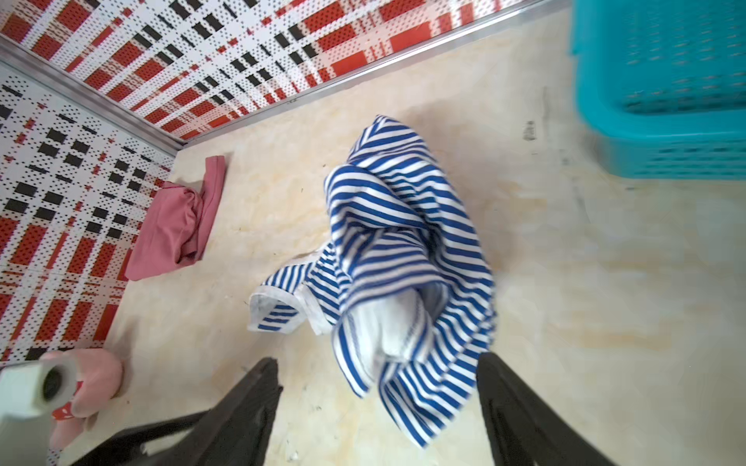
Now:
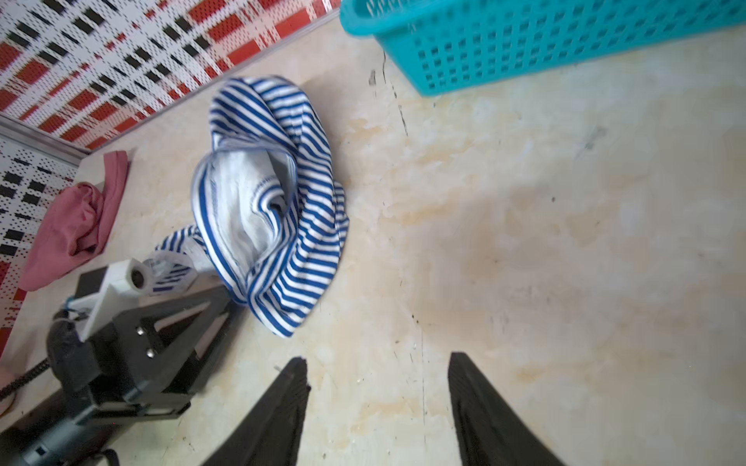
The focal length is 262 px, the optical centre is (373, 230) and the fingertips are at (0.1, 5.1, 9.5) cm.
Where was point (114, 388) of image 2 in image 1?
out of view
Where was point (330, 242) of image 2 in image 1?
[478, 342]
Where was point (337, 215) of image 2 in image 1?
[486, 311]
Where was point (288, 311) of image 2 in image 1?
[425, 416]
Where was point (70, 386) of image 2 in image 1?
out of view
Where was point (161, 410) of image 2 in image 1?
out of view
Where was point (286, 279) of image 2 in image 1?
[425, 378]
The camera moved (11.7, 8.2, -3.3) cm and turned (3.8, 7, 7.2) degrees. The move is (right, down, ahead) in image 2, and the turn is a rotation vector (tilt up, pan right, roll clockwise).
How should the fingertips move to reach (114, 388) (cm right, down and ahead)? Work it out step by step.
Match in image 1: out of view, so can't triangulate
Estimated depth ≈ 18.5 cm
Right of the camera ≈ -18.4 cm
Down from the camera ≈ 10.5 cm
From the fingertips = (right, down, depth) − fingertips = (-18.4, 10.5, 18.5) − (0.1, 5.1, 9.5) = (-18.5, 5.4, 9.0) cm
Would the fingertips close on that exact spot? no
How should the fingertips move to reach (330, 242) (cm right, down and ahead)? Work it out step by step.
Match in image 1: (478, 342)
Lens distortion: small
Corrected for the turn = (478, 342) rotated by (-3.8, -7, -7.2) degrees = (459, 346)
Parallax in x = 459 − 330 = 129 px
Pixels from centre = 459 − 373 = 86 px
Depth = (focal length × move right − pixels from centre × move ahead) ÷ parallax = (262 × 11.7 − 86 × (-3.3)) ÷ 129 = (3065.4 − (-283.8)) ÷ 129 = 3349.2 ÷ 129 = 26.0 cm
Right of the camera = (x − centre x) × depth ÷ focal length = (330 − 373) × 26.0 ÷ 262 = -4.3 cm
Down from the camera = (y − centre y) × depth ÷ focal length = (242 − 230) × 26.0 ÷ 262 = 1.2 cm
From the fingertips = (right, down, depth) − fingertips = (-4.3, 1.2, 26.0) − (0.1, 5.1, 9.5) = (-4.4, -3.9, 16.5) cm
Would the fingertips close on that exact spot? no
